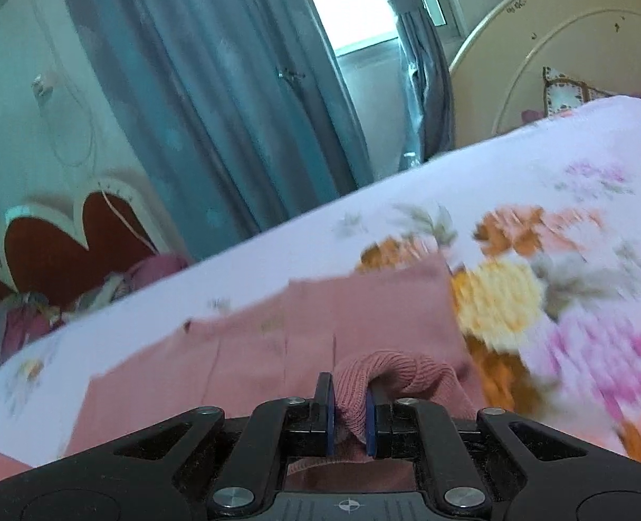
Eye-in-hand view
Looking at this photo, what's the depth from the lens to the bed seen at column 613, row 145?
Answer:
Maybe 49.5 centimetres.
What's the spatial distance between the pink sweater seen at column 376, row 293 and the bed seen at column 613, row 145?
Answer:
Somewhere around 47.4 centimetres.
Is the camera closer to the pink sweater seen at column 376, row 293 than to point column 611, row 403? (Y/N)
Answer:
N
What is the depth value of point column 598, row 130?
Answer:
Around 55.0 centimetres.
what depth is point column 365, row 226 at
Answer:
The depth is 58.8 centimetres.
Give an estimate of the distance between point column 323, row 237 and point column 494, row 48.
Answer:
About 117.3 centimetres apart.
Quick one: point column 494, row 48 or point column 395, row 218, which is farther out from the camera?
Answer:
Point column 494, row 48 is deeper.
